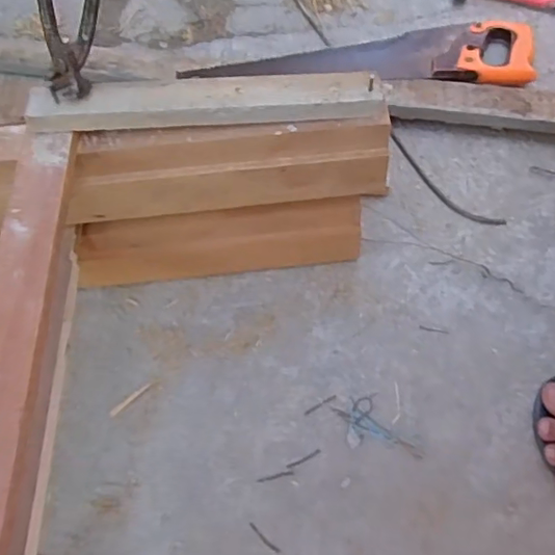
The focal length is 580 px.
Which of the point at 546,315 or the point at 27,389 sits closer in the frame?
the point at 27,389

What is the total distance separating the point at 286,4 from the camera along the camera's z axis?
2.863 ft

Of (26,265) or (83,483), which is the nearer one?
(26,265)

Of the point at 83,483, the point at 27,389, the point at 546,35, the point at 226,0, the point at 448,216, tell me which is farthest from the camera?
the point at 226,0

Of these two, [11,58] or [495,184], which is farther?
[11,58]

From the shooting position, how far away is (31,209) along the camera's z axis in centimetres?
46.2

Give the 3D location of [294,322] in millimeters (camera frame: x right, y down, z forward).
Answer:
(21, 45, 669)

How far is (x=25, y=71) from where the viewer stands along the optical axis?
0.818m

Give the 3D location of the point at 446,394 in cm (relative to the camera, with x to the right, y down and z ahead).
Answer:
(17.7, 11.6, 62.5)

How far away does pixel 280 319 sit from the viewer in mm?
671

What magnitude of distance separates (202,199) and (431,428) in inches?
12.78

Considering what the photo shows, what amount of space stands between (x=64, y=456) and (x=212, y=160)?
34.4cm

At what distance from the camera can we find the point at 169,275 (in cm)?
68.9

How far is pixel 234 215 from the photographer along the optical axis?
1.968 feet

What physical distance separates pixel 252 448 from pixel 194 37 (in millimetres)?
593

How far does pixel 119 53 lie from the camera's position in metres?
0.812

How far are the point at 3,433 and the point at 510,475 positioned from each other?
0.446m

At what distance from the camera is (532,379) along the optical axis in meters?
0.620

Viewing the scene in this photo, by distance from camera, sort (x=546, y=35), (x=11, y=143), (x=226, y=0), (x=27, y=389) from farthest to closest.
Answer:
(x=226, y=0) → (x=546, y=35) → (x=11, y=143) → (x=27, y=389)

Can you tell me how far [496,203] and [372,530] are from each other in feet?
1.263

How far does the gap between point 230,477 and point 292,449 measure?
0.213ft

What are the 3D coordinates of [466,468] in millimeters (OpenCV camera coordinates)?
(185, 179, 596)

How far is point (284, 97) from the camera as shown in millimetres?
477
